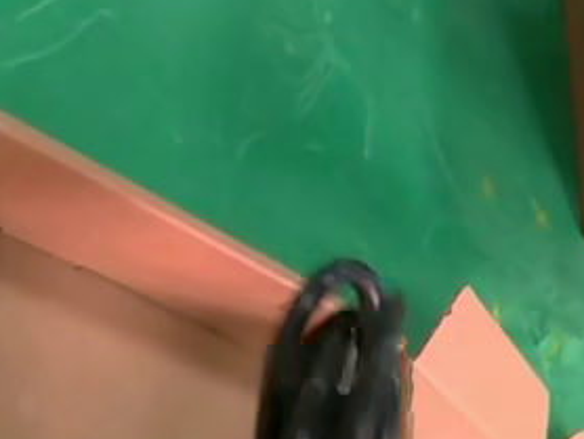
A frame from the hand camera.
Q1. Let me know the depth of the point at (459, 213).
A1. ~0.474m

Q2. Quick one: depth of the point at (236, 43)?
A2. ~0.391m

Q3. Give the depth of the point at (152, 24) relative to the camera.
A3. ~0.357m

Q4. how about the point at (498, 330), is it farther than 0.83m from the camera
A4. no

Q5. Range to the point at (230, 337)?
A5. ~0.321m

Q6. Out of the point at (450, 351) and the point at (362, 13), which is closer in?
A6. the point at (450, 351)

Q7. Measure the straight-line distance from the point at (230, 337) to the point at (450, 351).
A7. ~0.093m

